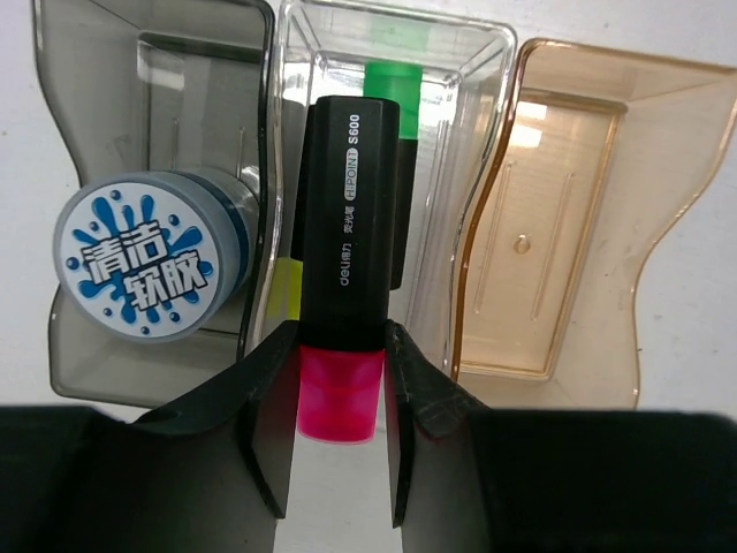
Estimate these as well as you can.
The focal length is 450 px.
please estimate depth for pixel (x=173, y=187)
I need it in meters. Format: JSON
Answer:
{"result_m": 0.156}
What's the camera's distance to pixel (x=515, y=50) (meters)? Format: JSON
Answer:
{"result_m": 0.152}
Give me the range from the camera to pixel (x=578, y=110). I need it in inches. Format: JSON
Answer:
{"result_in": 8.4}
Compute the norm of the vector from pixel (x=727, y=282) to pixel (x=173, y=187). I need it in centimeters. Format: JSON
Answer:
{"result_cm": 27.4}
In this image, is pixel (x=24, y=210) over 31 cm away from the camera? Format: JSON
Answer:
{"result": false}
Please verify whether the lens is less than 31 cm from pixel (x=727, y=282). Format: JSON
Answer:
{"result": true}
